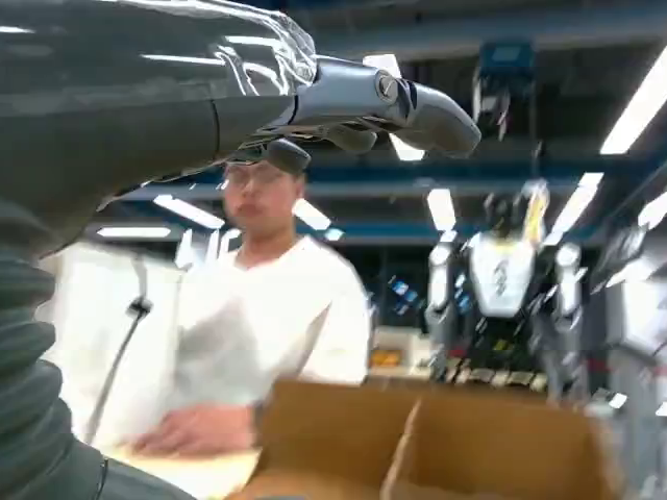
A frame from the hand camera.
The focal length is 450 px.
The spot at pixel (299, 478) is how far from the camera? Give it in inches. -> 10.8 in.
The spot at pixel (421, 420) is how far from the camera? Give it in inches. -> 10.3 in.
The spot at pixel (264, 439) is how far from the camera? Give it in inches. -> 11.2 in.
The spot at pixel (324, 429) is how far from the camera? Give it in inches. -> 10.9 in.
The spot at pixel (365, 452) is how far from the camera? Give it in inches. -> 10.6 in.
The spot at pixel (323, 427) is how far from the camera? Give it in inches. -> 10.9 in.
